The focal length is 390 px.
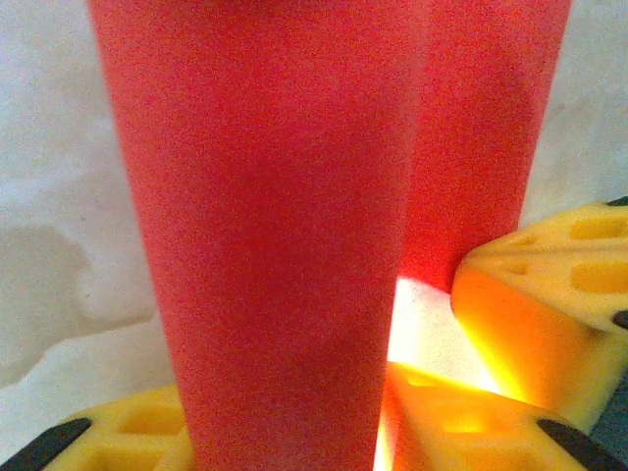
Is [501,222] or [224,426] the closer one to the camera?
[224,426]

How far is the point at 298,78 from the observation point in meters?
0.044

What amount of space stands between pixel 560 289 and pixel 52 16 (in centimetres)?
8.7

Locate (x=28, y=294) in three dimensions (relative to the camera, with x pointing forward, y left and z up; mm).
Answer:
(65, 47, -9)

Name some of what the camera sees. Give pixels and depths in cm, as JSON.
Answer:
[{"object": "paper", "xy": [69, 196], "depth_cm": 6.0}]

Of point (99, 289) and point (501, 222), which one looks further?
point (501, 222)

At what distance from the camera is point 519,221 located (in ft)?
0.300

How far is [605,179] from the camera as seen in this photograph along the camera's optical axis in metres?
0.094

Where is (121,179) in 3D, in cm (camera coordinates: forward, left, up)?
(6.1, 3.0, 1.0)

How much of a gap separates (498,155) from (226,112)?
0.200ft

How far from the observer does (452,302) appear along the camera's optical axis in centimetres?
9.4

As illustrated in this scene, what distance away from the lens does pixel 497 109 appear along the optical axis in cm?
7.5

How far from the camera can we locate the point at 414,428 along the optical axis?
63mm

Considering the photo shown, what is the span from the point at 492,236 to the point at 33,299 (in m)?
0.094

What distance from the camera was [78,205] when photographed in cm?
6.1

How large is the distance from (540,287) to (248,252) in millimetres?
52

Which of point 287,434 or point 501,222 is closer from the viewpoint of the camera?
point 287,434

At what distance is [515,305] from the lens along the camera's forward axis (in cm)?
7.1
